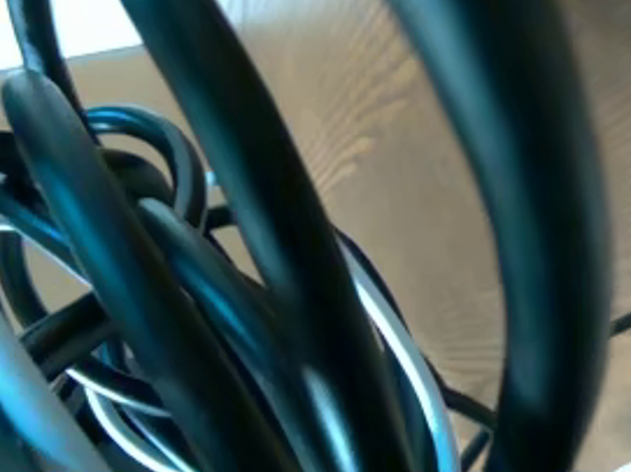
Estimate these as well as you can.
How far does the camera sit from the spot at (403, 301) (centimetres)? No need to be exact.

58

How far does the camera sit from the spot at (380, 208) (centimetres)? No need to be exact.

58

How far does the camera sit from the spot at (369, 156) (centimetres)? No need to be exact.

57

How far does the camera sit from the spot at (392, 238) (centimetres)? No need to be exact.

57

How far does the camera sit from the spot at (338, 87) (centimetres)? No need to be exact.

59

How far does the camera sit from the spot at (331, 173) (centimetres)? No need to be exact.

68

